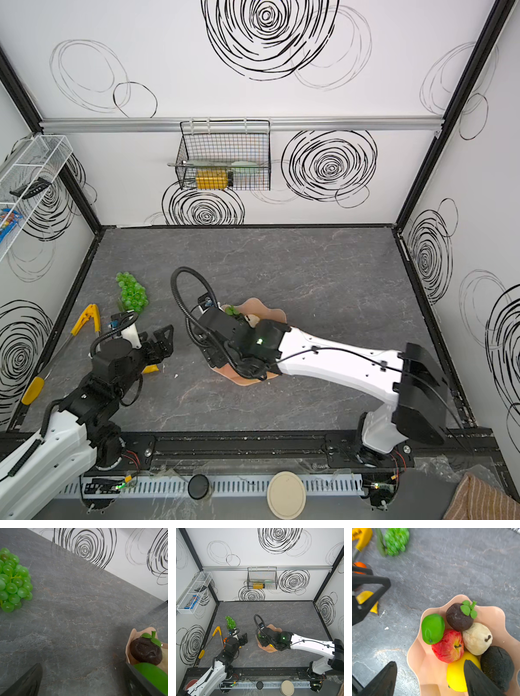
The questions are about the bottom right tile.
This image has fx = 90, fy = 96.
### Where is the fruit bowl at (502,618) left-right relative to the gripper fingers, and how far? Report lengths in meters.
0.174 m right.

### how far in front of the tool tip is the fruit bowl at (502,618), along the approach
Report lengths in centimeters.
Approx. 12.8 cm.

